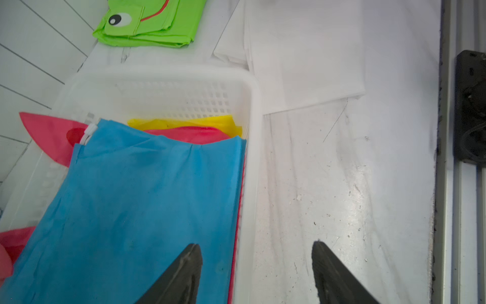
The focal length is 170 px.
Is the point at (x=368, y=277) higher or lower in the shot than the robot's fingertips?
The point at (x=368, y=277) is lower in the shot.

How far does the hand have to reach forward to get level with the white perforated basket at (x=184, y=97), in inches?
About 7.6 in.

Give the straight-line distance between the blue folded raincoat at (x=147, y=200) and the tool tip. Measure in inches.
Around 6.3 in, I'd say.

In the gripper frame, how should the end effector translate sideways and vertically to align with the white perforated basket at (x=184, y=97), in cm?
The in-plane displacement from the gripper axis to the white perforated basket at (x=184, y=97) amounts to 9.4 cm left and 4.2 cm up.

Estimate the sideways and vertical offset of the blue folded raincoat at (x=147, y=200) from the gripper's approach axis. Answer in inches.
In the gripper's frame, pointing the fingers straight at the blue folded raincoat at (x=147, y=200) calls for a shift of 4.7 in left and 2.0 in down.

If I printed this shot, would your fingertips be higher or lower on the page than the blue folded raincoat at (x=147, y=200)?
The fingertips are lower in the shot.

